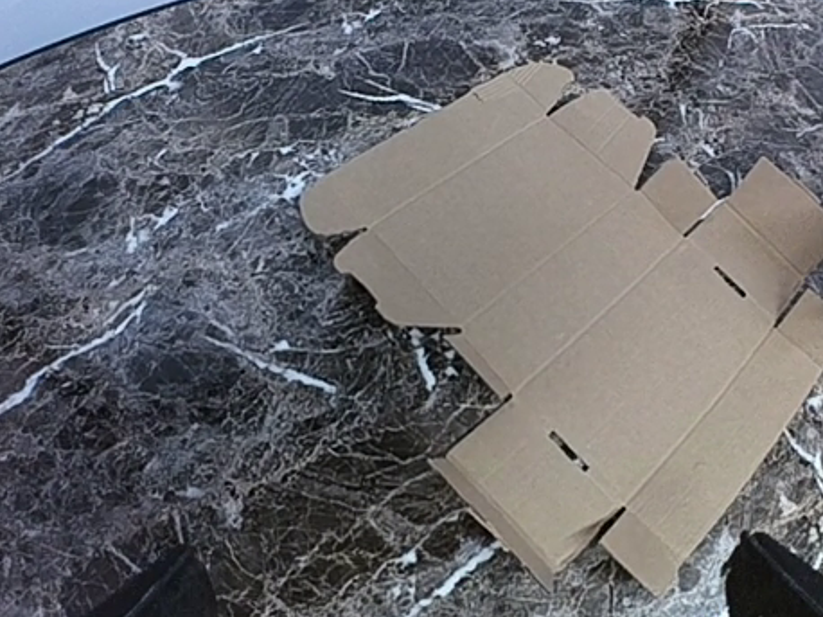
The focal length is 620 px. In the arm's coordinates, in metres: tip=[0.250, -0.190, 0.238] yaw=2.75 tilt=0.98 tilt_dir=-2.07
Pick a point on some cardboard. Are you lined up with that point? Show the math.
Cardboard: at (637, 326)
Where the gripper would land if it went straight down: (403, 591)
Gap right in the picture ≈ 0.145 m
Gap up in the picture ≈ 0.158 m
Picture right, in the arm's axes = (cos(yaw), sin(yaw)) = (cos(2.75), sin(2.75)) = (-0.924, 0.382)
Picture up, in the arm's axes = (-sin(yaw), cos(yaw)) = (-0.382, -0.924)
Move = gap right × picture right + gap up × picture up = 0.145 × (-0.924, 0.382) + 0.158 × (-0.382, -0.924) = (-0.194, -0.091) m
New position = tip + move = (0.250, -0.190) + (-0.194, -0.091) = (0.056, -0.281) m
Length of the move = √((-0.194)² + (-0.091)²) = 0.214 m
Lined up (within 0.02 m)? 0.214 ≥ 0.02, so no
